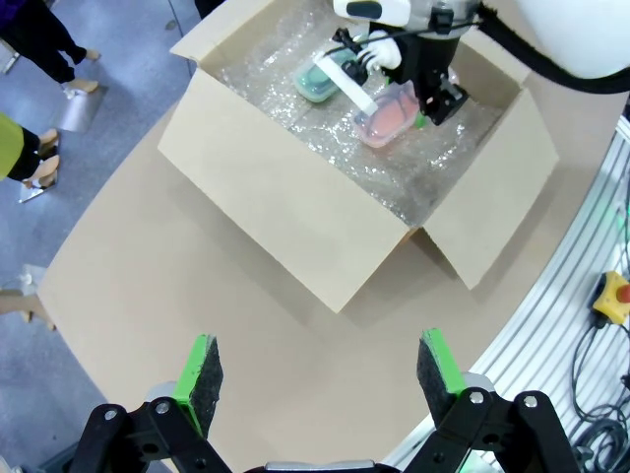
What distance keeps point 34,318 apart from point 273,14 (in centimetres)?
183.2

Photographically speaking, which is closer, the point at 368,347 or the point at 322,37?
the point at 368,347

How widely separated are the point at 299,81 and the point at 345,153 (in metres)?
0.130

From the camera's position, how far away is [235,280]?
0.475 metres

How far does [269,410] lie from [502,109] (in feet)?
1.743

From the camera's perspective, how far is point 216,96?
417 millimetres

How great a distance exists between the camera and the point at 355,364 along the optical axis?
44.3 cm

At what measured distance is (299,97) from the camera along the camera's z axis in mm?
499

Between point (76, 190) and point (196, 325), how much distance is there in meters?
1.524

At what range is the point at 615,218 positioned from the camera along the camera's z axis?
1.891 feet

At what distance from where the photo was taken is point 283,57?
507 mm

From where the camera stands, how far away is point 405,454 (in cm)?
52.9

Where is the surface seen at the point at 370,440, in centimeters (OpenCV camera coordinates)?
(7.4, 26.6, 42.4)

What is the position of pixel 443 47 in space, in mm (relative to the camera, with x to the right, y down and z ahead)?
(128, -194, 305)

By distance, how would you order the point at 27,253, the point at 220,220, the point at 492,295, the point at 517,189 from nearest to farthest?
the point at 517,189, the point at 492,295, the point at 220,220, the point at 27,253

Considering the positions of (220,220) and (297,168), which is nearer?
(297,168)

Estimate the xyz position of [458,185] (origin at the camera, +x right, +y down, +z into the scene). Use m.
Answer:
(0.152, -0.059, 0.356)

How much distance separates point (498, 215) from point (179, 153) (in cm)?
41.9

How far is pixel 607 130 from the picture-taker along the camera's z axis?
45.5 cm

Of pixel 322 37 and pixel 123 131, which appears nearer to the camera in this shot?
pixel 322 37

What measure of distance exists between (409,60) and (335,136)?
0.597 feet

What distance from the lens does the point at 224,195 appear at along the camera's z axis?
0.435 m

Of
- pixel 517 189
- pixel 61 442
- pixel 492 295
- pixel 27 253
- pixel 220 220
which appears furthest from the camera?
pixel 27 253
